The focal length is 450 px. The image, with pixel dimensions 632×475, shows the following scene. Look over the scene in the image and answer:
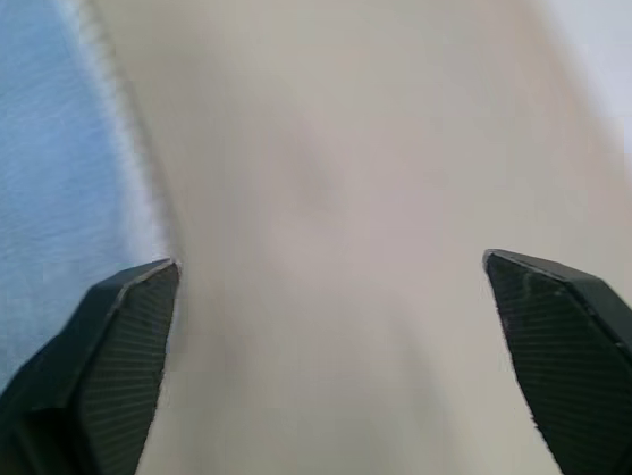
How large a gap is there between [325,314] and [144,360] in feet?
0.306

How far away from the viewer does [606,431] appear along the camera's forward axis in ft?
0.216

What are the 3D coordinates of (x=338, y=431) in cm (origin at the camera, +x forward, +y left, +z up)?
(14.6, -0.7, -6.4)

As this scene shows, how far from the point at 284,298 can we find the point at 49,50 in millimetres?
112

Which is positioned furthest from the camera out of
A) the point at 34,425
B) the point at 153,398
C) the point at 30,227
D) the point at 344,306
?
the point at 344,306

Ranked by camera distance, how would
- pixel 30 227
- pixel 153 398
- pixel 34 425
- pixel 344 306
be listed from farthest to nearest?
pixel 344 306 > pixel 30 227 > pixel 153 398 > pixel 34 425

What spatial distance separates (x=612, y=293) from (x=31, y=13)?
176 mm

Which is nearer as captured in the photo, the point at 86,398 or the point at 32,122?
the point at 86,398

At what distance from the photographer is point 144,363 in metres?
0.077

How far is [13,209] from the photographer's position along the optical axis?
0.115 metres

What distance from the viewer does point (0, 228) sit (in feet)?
0.368

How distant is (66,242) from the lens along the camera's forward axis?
118 millimetres

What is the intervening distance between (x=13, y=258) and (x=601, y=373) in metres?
0.128

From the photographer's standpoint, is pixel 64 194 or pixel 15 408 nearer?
pixel 15 408

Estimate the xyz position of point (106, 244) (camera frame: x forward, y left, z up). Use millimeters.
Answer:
(123, 59, -2)

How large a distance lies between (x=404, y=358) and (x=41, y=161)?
0.139 m

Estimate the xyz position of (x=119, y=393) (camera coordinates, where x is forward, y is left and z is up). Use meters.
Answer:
(0.067, 0.030, -0.024)

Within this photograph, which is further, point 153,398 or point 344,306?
point 344,306

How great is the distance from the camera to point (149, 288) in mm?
80

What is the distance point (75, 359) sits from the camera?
59mm

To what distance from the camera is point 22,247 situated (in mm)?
113

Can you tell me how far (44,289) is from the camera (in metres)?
0.111
